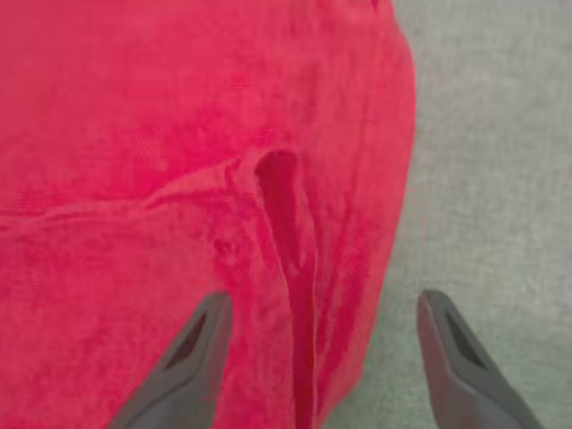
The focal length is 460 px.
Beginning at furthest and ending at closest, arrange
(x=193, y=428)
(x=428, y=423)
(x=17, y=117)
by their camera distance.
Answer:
1. (x=17, y=117)
2. (x=428, y=423)
3. (x=193, y=428)

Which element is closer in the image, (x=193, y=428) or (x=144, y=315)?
(x=193, y=428)

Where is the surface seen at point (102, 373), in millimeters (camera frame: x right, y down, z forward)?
(-58, 50, 147)

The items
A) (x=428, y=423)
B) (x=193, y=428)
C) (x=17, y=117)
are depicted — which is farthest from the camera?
(x=17, y=117)

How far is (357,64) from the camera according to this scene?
0.16 meters

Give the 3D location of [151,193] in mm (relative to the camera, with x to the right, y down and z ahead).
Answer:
(-45, -7, 158)

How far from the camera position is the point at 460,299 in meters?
0.14

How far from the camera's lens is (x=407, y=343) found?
0.466ft

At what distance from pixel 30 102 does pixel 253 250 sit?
0.11 m

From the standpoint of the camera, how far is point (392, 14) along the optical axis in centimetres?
16.9

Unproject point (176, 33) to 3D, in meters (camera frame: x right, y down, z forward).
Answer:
(-0.042, -0.070, 0.182)

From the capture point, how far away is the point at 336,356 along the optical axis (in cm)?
14.1

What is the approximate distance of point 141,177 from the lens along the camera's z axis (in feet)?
0.55

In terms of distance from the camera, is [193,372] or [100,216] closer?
[193,372]

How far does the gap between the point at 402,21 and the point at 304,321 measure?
11.7cm

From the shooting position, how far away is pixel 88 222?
157mm

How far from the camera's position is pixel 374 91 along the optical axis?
0.524 ft

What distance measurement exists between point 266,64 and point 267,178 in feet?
0.16

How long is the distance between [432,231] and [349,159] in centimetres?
3.6

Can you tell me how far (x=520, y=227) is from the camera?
0.477ft

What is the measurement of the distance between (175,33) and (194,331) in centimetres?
13.2

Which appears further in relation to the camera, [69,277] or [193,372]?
[69,277]

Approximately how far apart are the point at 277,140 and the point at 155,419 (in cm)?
10.5
